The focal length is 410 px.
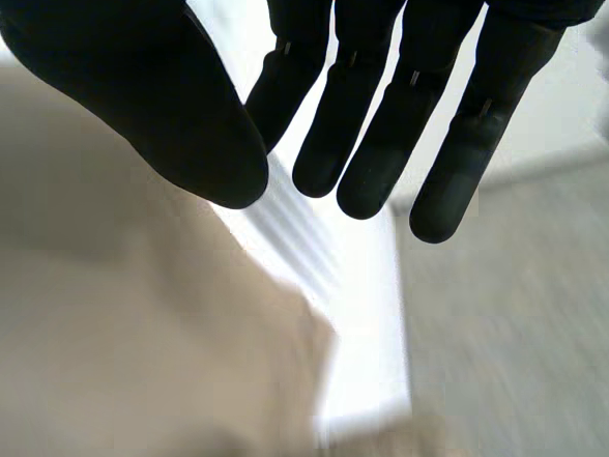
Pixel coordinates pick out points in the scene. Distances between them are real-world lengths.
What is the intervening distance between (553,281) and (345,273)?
15.49 inches

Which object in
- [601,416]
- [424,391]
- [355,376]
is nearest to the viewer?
[355,376]

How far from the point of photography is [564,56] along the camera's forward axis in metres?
0.66

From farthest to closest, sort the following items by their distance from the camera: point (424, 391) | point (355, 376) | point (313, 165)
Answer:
point (424, 391)
point (355, 376)
point (313, 165)

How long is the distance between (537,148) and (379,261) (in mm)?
391

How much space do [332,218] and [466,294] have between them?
0.35 meters

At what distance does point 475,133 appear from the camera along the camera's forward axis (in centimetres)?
12.2

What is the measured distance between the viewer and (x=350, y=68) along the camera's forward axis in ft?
0.45

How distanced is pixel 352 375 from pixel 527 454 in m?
0.30

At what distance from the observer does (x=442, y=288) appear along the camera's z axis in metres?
0.74

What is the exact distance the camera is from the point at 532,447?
0.54 m

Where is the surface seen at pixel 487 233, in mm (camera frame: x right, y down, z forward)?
(347, 10, 768)

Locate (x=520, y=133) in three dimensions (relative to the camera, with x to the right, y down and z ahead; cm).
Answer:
(40.3, -17.8, 75.2)

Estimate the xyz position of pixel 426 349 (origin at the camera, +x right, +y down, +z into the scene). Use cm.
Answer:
(20.7, 20.6, 68.7)

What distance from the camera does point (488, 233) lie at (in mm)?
767

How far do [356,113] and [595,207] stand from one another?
0.74 metres

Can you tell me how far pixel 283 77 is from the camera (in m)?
0.14

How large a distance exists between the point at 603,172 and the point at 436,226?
31.43 inches

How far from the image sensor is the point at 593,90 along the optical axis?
0.69 m

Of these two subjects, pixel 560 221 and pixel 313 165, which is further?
pixel 560 221

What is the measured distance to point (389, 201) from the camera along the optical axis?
0.90 meters

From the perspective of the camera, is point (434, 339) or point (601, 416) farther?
point (434, 339)
